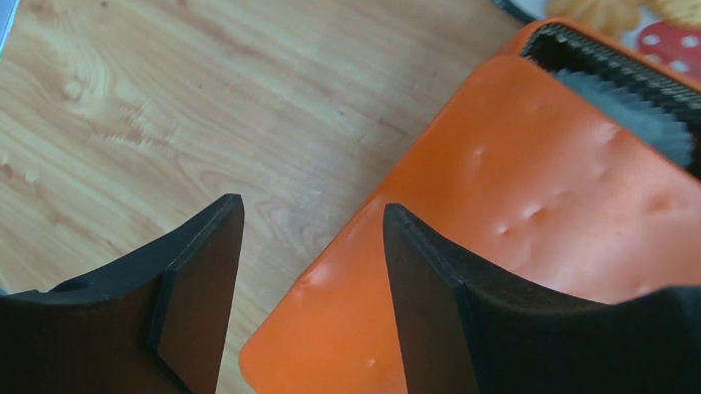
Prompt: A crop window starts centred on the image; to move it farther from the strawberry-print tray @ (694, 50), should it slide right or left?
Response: left

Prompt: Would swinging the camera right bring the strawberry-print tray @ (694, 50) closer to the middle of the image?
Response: yes

